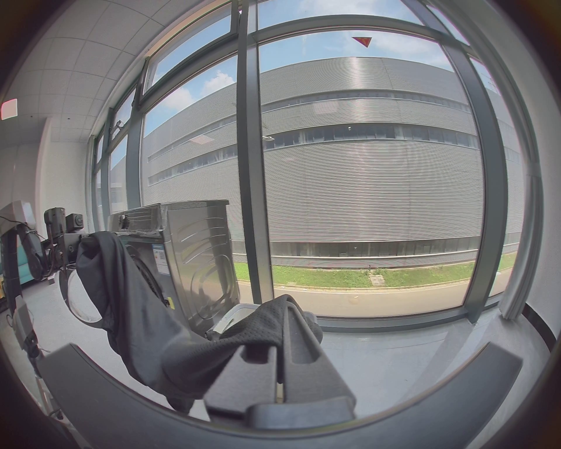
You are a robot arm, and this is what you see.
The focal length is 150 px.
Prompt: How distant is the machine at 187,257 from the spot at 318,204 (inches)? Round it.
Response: ~23 in

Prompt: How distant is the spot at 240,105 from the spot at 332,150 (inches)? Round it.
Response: ~19 in

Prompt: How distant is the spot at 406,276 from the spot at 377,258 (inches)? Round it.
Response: ~7 in

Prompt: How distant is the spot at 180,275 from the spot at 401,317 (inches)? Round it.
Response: ~40 in

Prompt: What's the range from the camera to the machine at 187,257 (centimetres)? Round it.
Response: ~49 cm

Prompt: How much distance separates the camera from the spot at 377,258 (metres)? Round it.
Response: ~0.62 m

